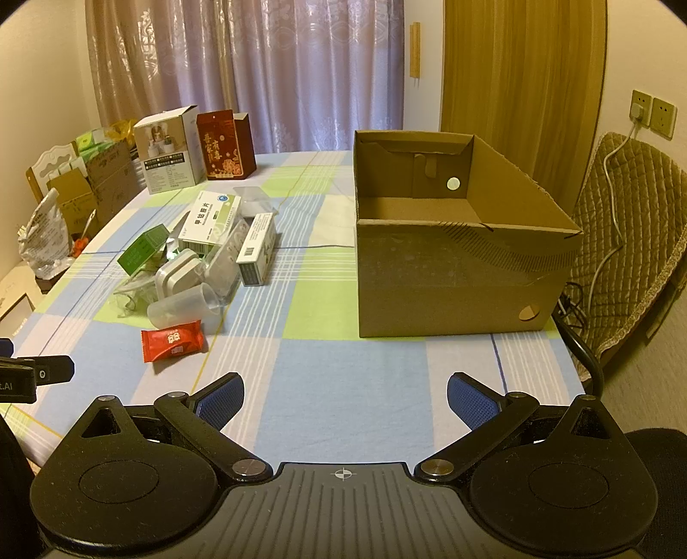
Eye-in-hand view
Prompt: Can you tell how much farther the camera is from the point at (x=263, y=194) than from the point at (x=313, y=372)? Tell me briefly.
Response: 9.4 inches more distance.

Prompt: Which has the larger depth value, the point at (x=531, y=408) or the point at (x=202, y=223)? Tell me briefly.
Response: The point at (x=202, y=223) is the farther one.

Prompt: Depth to the point at (x=415, y=395), please. Tell me briefly.
Response: About 10.7 inches.

Prompt: Give me the depth of the point at (x=552, y=176). Tell me briefly.
Response: The depth is 30.5 inches.

Prompt: Need depth of the point at (x=453, y=363) from the camera. Tell me briefly.
Response: Maybe 11.7 inches.

Prompt: Find the distance between the point at (x=263, y=194) and the point at (x=453, y=363). Tell me briefly.
Response: Estimated: 16.7 inches.

Prompt: Distance of the point at (x=415, y=395) relative to the point at (x=313, y=372)? Tell me briefly.
Response: 3.8 inches or so.

